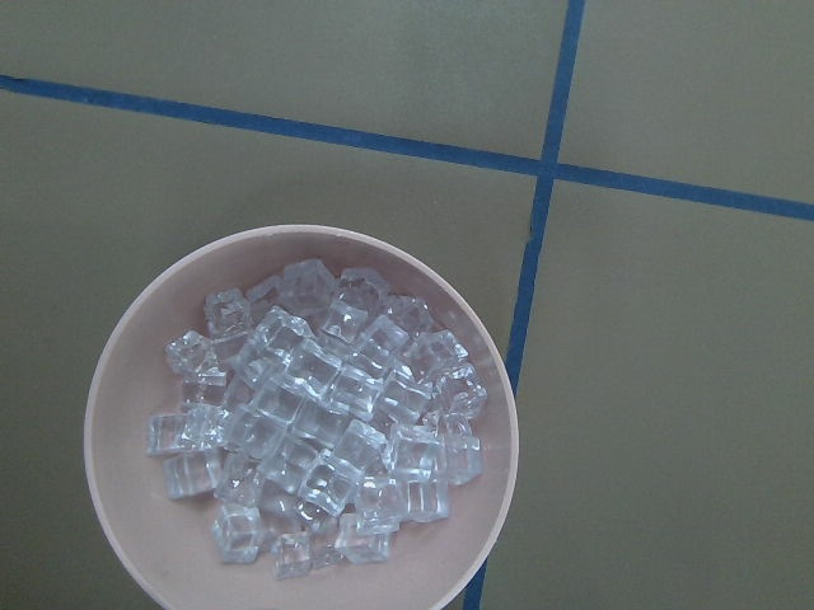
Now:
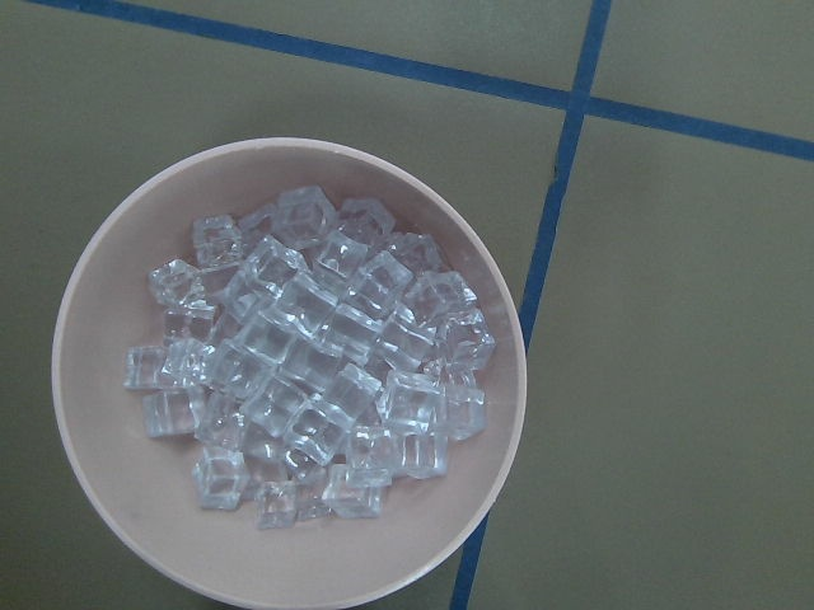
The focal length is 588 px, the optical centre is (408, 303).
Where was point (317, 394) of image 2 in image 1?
[327, 450]
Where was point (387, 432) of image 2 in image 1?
[392, 481]
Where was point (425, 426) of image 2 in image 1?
[427, 474]
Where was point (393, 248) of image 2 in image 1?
[390, 312]
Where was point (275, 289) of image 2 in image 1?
[283, 354]
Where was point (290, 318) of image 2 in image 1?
[299, 381]
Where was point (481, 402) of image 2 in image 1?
[477, 448]
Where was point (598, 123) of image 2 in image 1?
[566, 187]
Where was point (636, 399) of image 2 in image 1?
[617, 434]
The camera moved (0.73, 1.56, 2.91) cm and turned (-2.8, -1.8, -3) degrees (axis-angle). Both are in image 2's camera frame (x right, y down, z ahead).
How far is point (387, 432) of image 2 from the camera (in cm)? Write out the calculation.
Same point in image 1: (392, 481)
Lens distortion: small
Corrected for the turn = (392, 481) rotated by (2.8, 1.8, 3) degrees = (402, 449)
Parallax in y = 449 - 432 = 17 px
Pixels from centre = 449 - 303 = 146 px
Depth = (focal length × move down - pixels from centre × move ahead) / parallax = (588 × 1.56 - 146 × 2.91) / 17 = (917.28 - 424.86) / 17 = 492.42 / 17 = 29.0 cm
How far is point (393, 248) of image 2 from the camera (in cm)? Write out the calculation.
Same point in image 1: (390, 312)
Lens distortion: small
Corrected for the turn = (390, 312) rotated by (2.8, 1.8, 3) degrees = (409, 283)
Parallax in y = 283 - 248 = 35 px
Pixels from centre = 283 - 303 = -20 px
Depth = (focal length × move down - pixels from centre × move ahead) / parallax = (588 × 1.56 - (-20) × 2.91) / 35 = (917.28 - (-58.2)) / 35 = 975.48 / 35 = 27.9 cm
